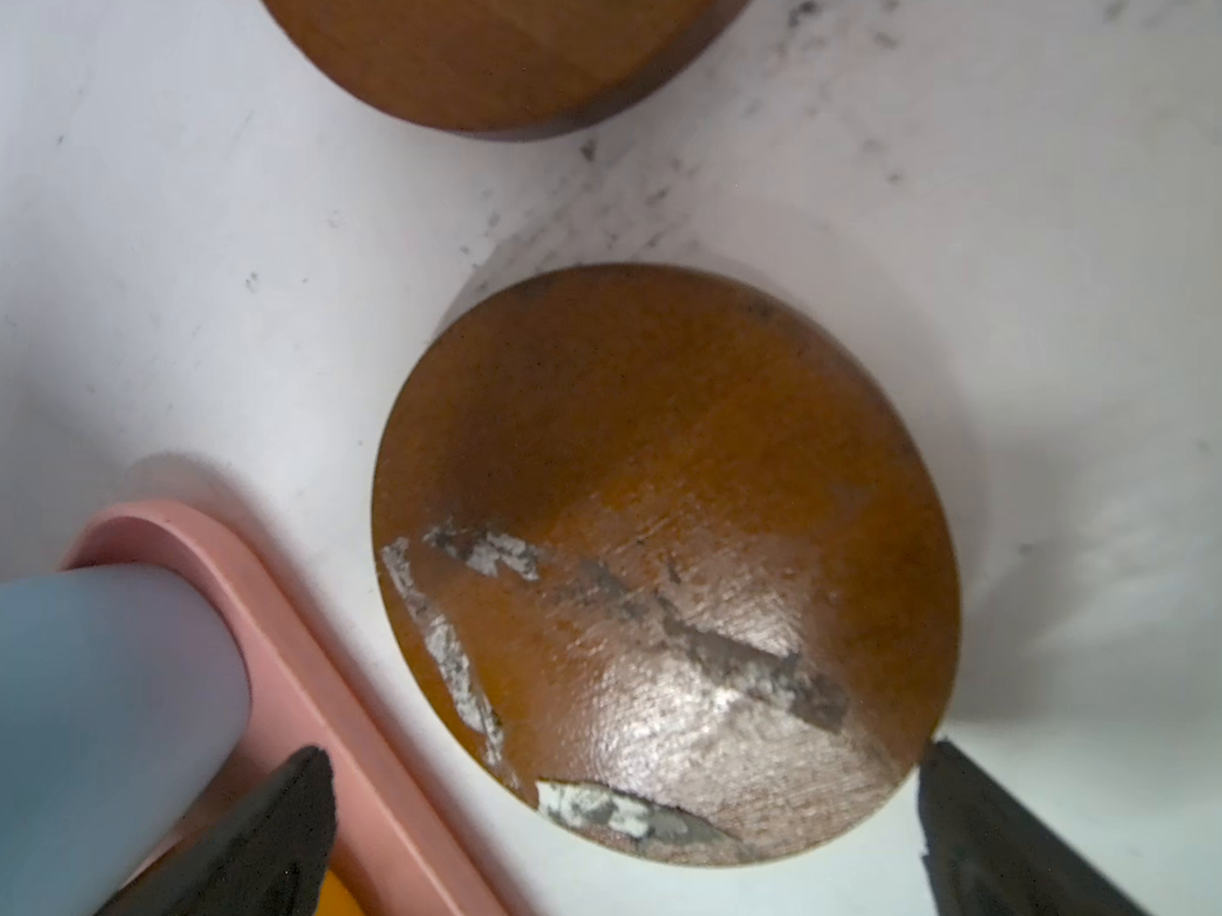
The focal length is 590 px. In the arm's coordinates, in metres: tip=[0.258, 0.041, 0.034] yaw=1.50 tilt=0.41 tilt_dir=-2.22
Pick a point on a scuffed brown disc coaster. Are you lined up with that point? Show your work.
Scuffed brown disc coaster: pixel (658, 527)
Going straight down, the gripper lands at: (644, 734)
Offset right in the image ≈ 0.001 m
Offset up in the image ≈ 0.036 m
Image right, in the arm's axes = (cos(yaw), sin(yaw)) = (cos(1.50), sin(1.50)) = (0.071, 0.997)
Image up, in the arm's axes = (-sin(yaw), cos(yaw)) = (-0.997, 0.071)
Move = offset right × image right + offset up × image up = 0.001 × (0.071, 0.997) + 0.036 × (-0.997, 0.071) = (-0.036, 0.004) m
Goal = tip + move = (0.258, 0.041) + (-0.036, 0.004) = (0.222, 0.045) m
Distance to move = √((-0.036)² + 0.004²) = 0.036 m
Lined up (within 0.02 m)? 0.036 ≥ 0.02, so no
